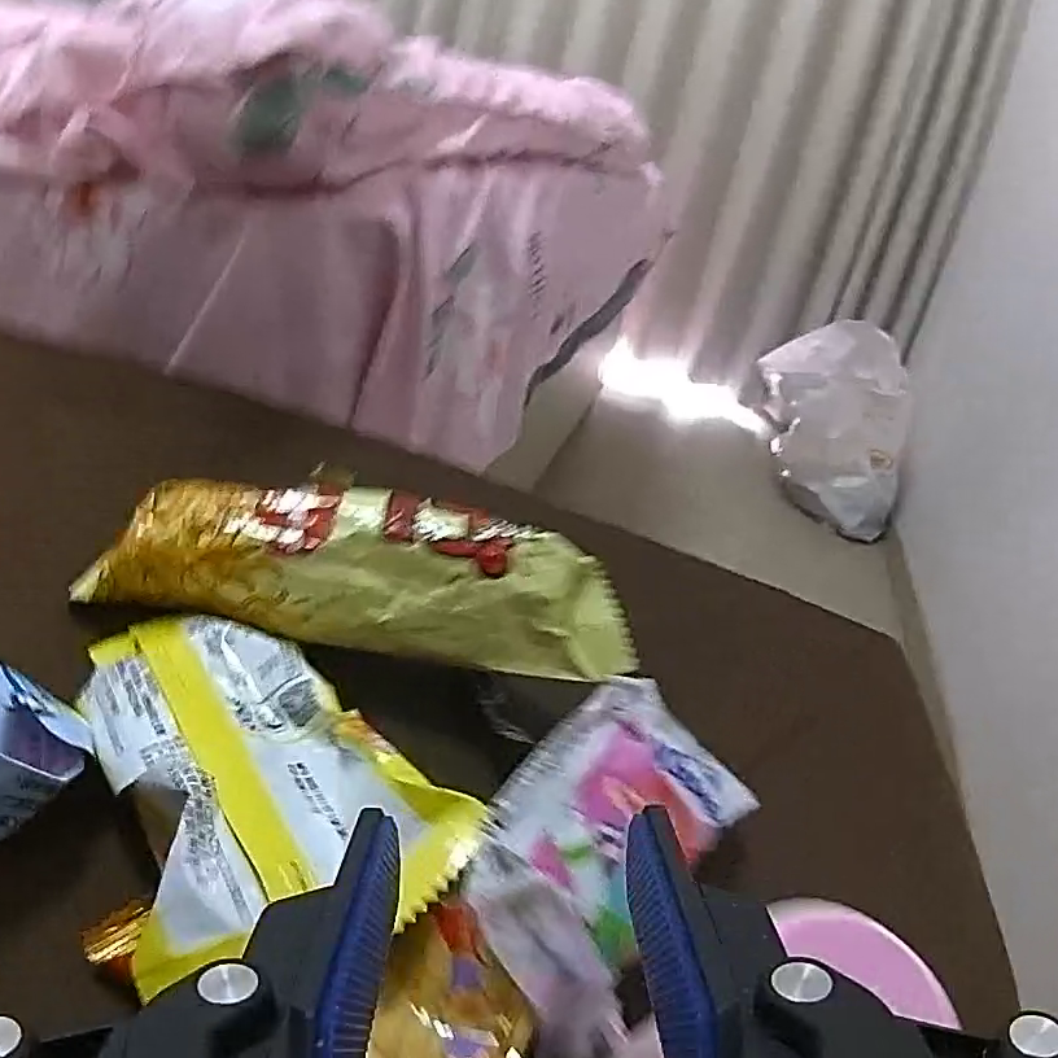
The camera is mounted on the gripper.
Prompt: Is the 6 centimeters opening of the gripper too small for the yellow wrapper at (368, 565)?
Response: no

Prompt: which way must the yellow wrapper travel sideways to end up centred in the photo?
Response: right

